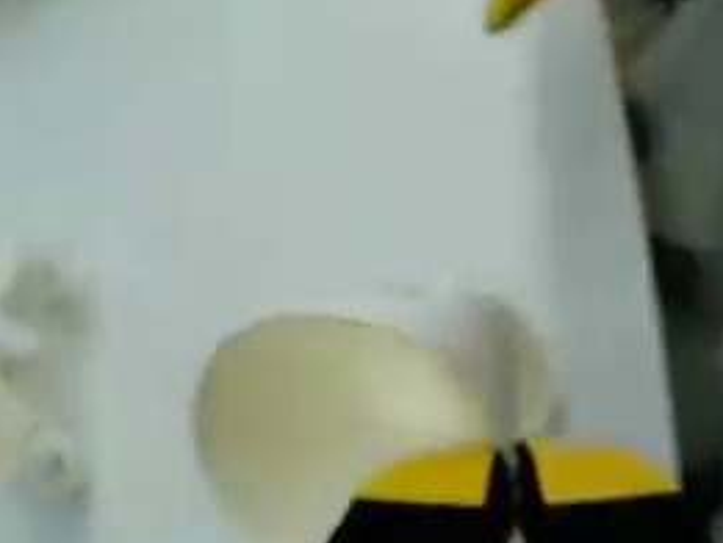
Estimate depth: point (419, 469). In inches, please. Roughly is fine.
4 inches
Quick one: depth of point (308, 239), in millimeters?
357 millimeters
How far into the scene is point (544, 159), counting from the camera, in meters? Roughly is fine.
0.33 meters
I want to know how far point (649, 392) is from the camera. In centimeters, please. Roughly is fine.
27 centimeters
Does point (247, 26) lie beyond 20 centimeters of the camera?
yes
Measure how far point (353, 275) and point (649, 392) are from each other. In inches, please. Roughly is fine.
7 inches
